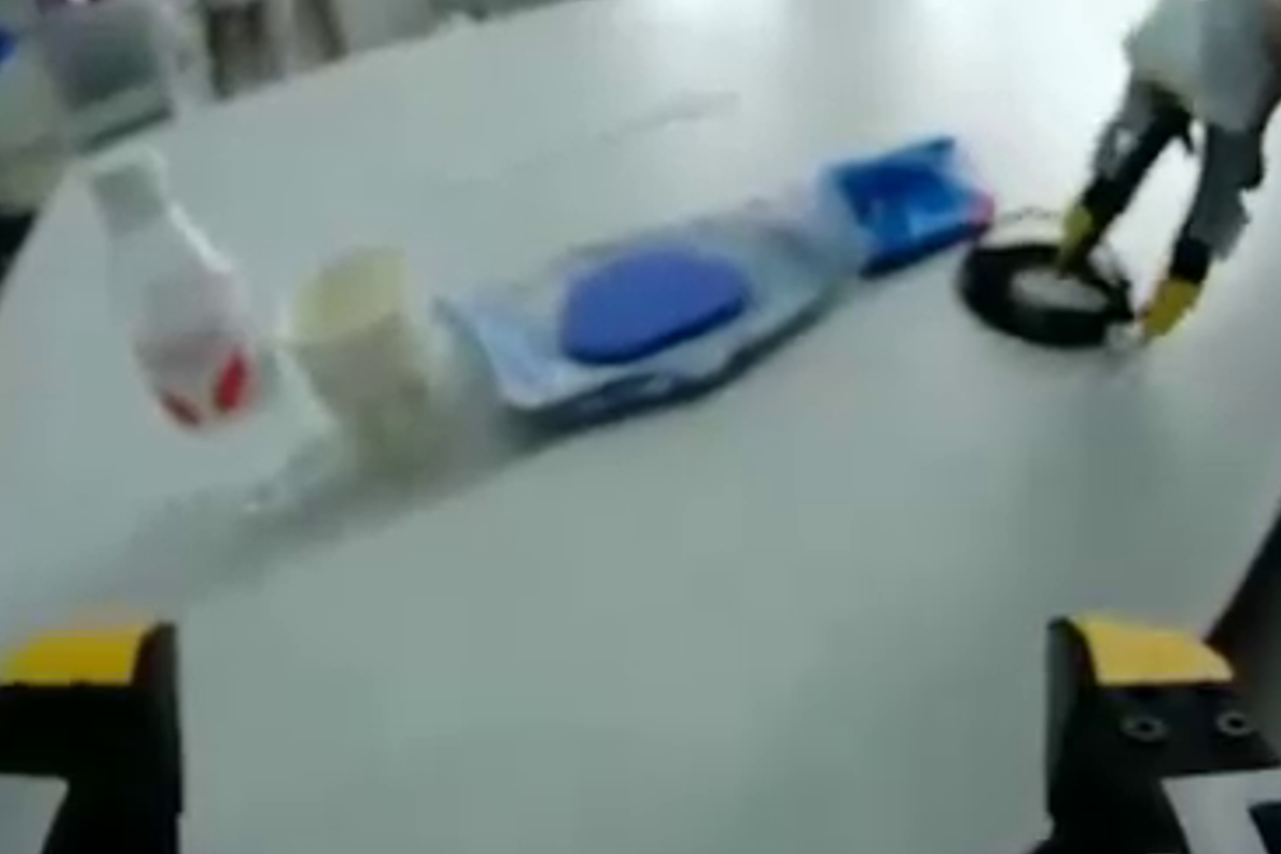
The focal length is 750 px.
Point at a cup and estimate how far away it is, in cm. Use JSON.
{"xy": [358, 334], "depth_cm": 28.8}
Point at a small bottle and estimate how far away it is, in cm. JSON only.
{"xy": [180, 299], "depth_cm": 25.2}
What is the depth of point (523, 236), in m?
0.504
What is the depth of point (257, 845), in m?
0.186
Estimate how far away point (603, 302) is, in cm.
39.8
